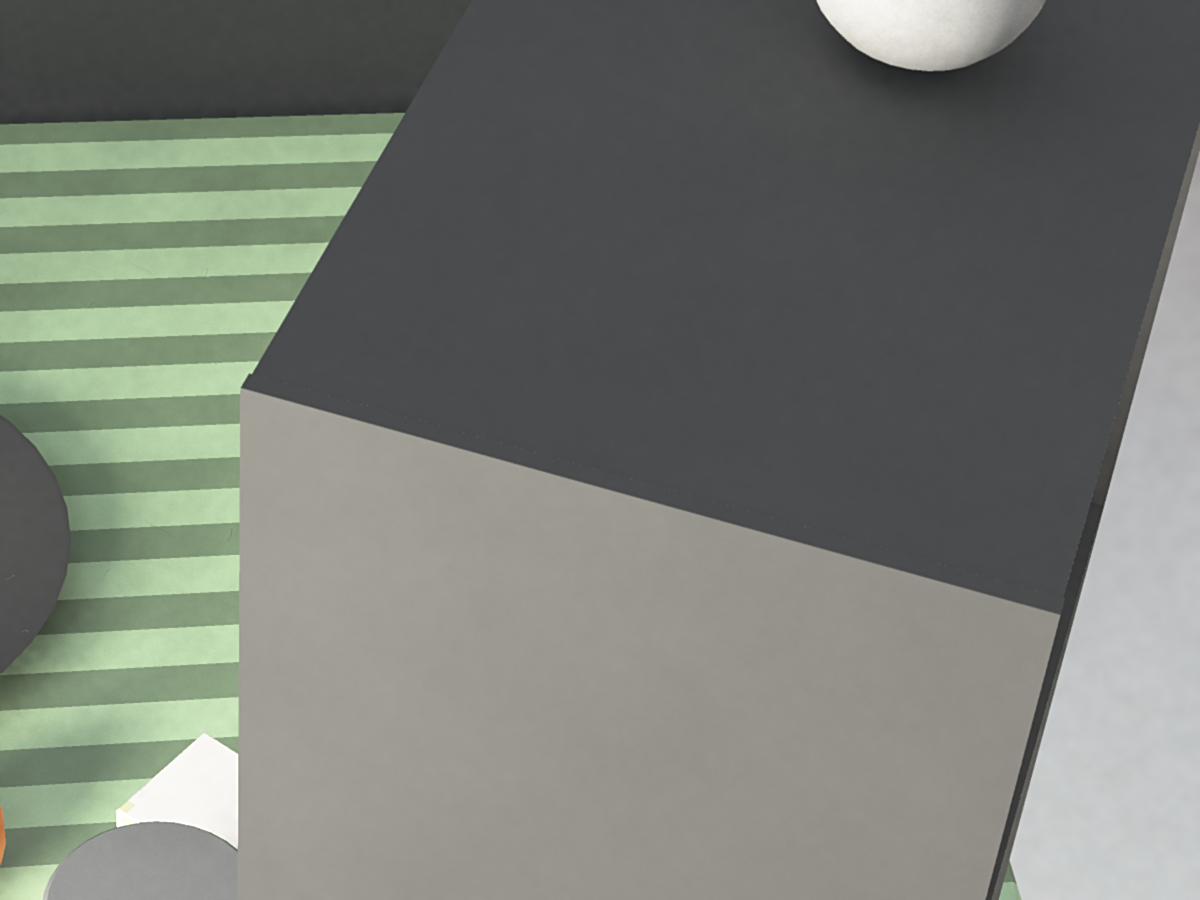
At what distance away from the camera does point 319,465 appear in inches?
29.77

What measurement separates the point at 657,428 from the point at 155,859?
20.42 inches

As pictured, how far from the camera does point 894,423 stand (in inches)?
29.80

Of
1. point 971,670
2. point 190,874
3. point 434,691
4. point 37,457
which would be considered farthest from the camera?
point 37,457

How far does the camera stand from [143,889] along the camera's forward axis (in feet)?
3.934

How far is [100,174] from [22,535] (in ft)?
0.921

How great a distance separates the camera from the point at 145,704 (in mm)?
1440

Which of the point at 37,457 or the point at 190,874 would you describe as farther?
the point at 37,457

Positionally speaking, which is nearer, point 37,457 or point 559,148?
point 559,148

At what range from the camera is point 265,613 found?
0.797m

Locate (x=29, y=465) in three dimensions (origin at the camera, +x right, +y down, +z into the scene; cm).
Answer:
(-26.6, 0.7, 151.0)

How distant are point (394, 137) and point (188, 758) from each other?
1.940 ft

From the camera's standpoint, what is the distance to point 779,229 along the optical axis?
804 millimetres

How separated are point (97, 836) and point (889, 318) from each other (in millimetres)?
533

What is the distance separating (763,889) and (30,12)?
1.014 metres

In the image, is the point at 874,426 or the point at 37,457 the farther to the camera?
the point at 37,457

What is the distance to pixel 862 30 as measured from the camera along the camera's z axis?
0.828 metres

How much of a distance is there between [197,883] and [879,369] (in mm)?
516

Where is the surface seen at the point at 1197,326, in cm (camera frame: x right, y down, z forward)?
(56.1, -11.6, 304.1)

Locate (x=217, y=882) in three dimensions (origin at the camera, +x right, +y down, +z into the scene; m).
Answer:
(-0.142, 0.161, 1.204)

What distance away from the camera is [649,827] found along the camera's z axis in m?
0.807

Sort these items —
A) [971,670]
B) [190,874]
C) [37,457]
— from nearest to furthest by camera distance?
[971,670], [190,874], [37,457]

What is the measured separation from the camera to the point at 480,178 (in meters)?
0.809
